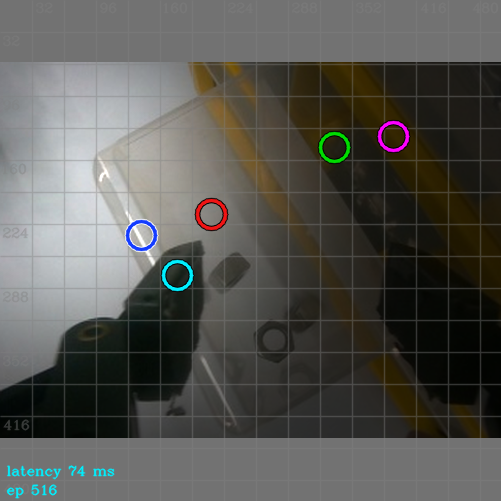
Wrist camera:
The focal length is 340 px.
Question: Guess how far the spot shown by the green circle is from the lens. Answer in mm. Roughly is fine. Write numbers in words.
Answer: two hundred twenty millimetres

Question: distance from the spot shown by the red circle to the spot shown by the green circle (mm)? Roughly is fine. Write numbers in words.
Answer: one hundred forty-nine millimetres

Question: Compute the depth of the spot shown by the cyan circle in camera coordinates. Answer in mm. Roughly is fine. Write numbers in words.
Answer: eighty-one millimetres

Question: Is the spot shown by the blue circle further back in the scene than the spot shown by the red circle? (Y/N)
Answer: N

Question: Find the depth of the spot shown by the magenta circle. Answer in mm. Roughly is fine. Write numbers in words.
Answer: one hundred thirteen millimetres

